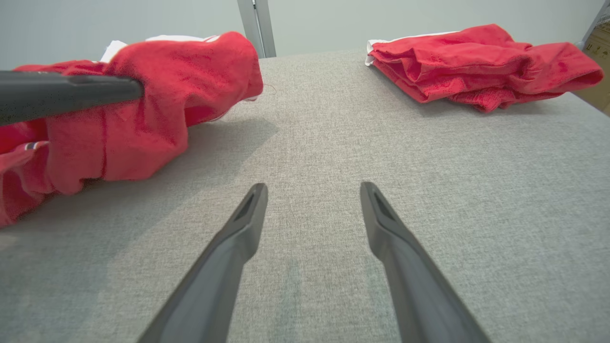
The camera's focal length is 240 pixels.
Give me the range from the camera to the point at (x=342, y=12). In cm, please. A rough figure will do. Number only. 57
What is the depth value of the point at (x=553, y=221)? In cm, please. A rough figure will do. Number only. 14
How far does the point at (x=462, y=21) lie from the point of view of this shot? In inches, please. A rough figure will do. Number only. 24
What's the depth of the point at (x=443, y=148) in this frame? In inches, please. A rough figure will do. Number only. 7
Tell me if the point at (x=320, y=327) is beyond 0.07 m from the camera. Yes.
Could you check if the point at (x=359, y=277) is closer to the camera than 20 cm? Yes.
